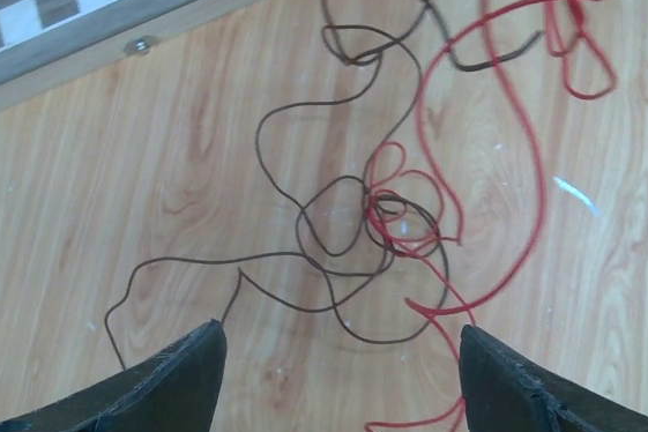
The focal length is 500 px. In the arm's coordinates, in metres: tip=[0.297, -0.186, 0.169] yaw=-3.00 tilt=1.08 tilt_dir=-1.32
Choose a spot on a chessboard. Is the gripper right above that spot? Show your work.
Chessboard: pixel (17, 42)
Where the gripper would land: (393, 353)
Error right in the image: about -0.263 m
Error up in the image: about 0.217 m
Image right, in the arm's axes = (cos(yaw), sin(yaw)) = (cos(-3.00), sin(-3.00)) = (-0.990, -0.141)
Image up, in the arm's axes = (-sin(yaw), cos(yaw)) = (0.141, -0.990)
Move = error right * image right + error up * image up = -0.263 * (-0.990, -0.141) + 0.217 * (0.141, -0.990) = (0.291, -0.178) m
Goal = tip + move = (0.297, -0.186) + (0.291, -0.178) = (0.588, -0.364) m
Distance to move = sqrt(0.291^2 + (-0.178)^2) = 0.341 m
Lined up (within 0.02 m)? 0.341 >= 0.02, so no
